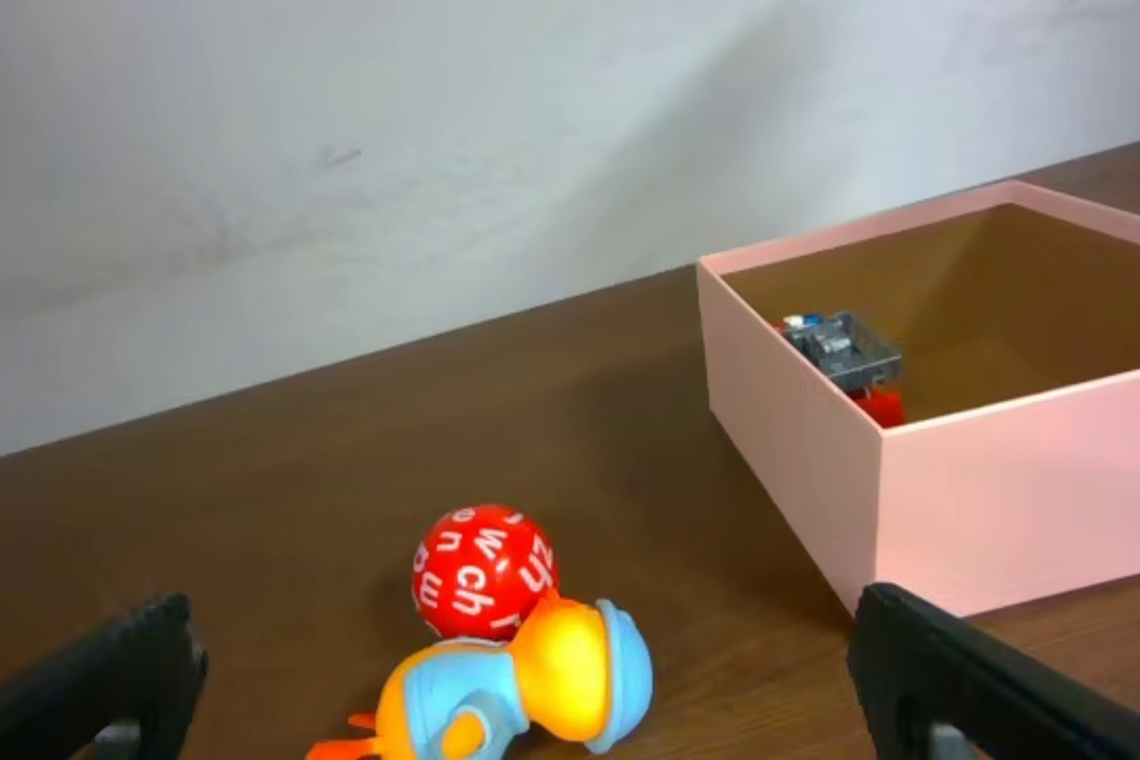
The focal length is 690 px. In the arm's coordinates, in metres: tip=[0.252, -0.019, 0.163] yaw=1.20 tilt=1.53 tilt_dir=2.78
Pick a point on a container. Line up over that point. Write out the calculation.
Container: at (1037, 476)
Spot straight below the gripper: below the image
Offset right in the image ~ 0.156 m
Offset up in the image ~ 0.121 m
Image right, in the arm's axes = (cos(yaw), sin(yaw)) = (cos(1.20), sin(1.20)) = (0.362, 0.932)
Image up, in the arm's axes = (-sin(yaw), cos(yaw)) = (-0.932, 0.362)
Move = offset right * image right + offset up * image up = 0.156 * (0.362, 0.932) + 0.121 * (-0.932, 0.362) = (-0.056, 0.189) m
Target = tip + move = (0.252, -0.019) + (-0.056, 0.189) = (0.196, 0.170) m
Distance to move = sqrt((-0.056)**2 + 0.189**2) = 0.197 m
Lined up before moving (within 0.02 m)? 0.197 >= 0.02, so no
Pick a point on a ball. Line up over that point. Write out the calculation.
Ball: at (484, 571)
Spot straight below the gripper: below the image
Offset right in the image ~ -0.047 m
Offset up in the image ~ 0.146 m
Image right, in the arm's axes = (cos(yaw), sin(yaw)) = (cos(1.20), sin(1.20)) = (0.362, 0.932)
Image up, in the arm's axes = (-sin(yaw), cos(yaw)) = (-0.932, 0.362)
Move = offset right * image right + offset up * image up = -0.047 * (0.362, 0.932) + 0.146 * (-0.932, 0.362) = (-0.153, 0.009) m
Target = tip + move = (0.252, -0.019) + (-0.153, 0.009) = (0.099, -0.010) m
Distance to move = sqrt((-0.153)**2 + 0.009**2) = 0.153 m
Lined up before moving (within 0.02 m)? 0.153 >= 0.02, so no
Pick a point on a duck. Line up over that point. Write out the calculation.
Duck: at (511, 687)
Spot straight below the gripper: below the image
Offset right in the image ~ -0.036 m
Offset up in the image ~ 0.096 m
Image right, in the arm's axes = (cos(yaw), sin(yaw)) = (cos(1.20), sin(1.20)) = (0.362, 0.932)
Image up, in the arm's axes = (-sin(yaw), cos(yaw)) = (-0.932, 0.362)
Move = offset right * image right + offset up * image up = -0.036 * (0.362, 0.932) + 0.096 * (-0.932, 0.362) = (-0.103, 0.001) m
Target = tip + move = (0.252, -0.019) + (-0.103, 0.001) = (0.149, -0.018) m
Distance to move = sqrt((-0.103)**2 + 0.001**2) = 0.103 m
Lined up before moving (within 0.02 m)? 0.103 >= 0.02, so no
